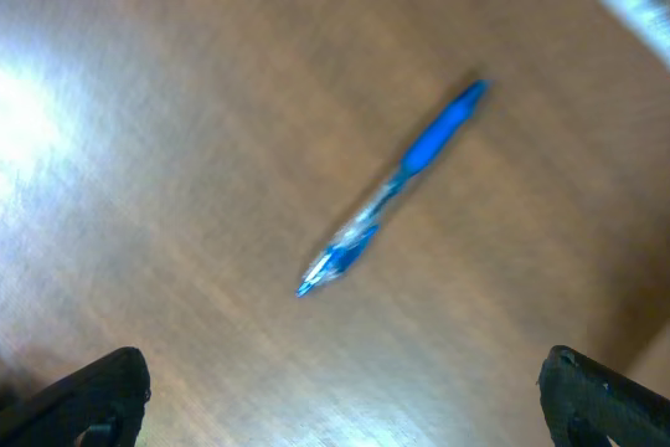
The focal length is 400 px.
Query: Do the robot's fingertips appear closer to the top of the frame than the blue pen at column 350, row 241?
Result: no
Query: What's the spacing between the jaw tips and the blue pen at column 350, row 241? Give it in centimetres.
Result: 12.1 centimeters
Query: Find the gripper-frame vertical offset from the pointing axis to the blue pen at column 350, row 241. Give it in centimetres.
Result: 3.0 centimeters down
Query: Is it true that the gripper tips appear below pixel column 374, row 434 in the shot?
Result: no
